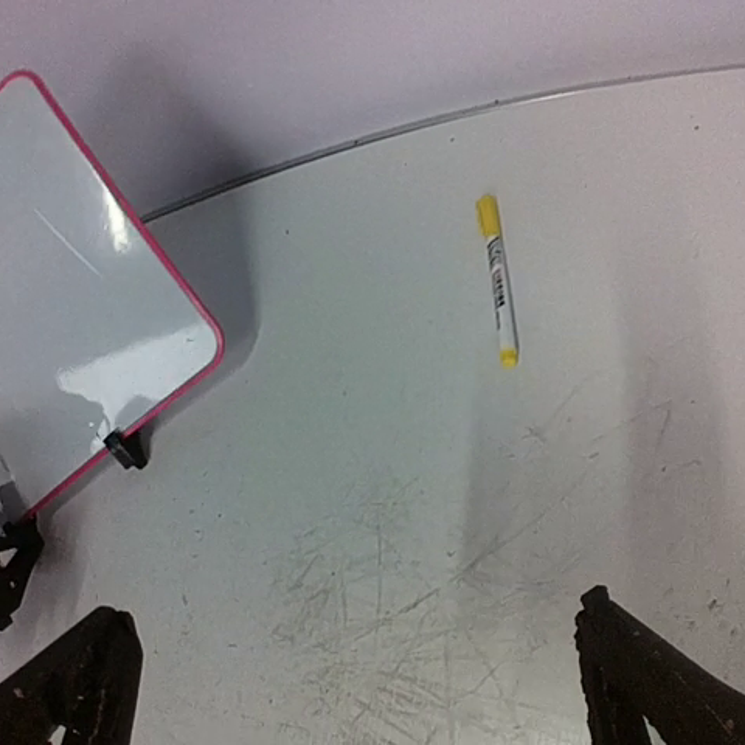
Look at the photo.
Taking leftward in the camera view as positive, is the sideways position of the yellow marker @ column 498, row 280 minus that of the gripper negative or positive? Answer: negative
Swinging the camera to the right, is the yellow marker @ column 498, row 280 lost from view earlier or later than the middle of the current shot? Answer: later
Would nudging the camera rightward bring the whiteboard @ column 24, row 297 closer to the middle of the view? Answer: no
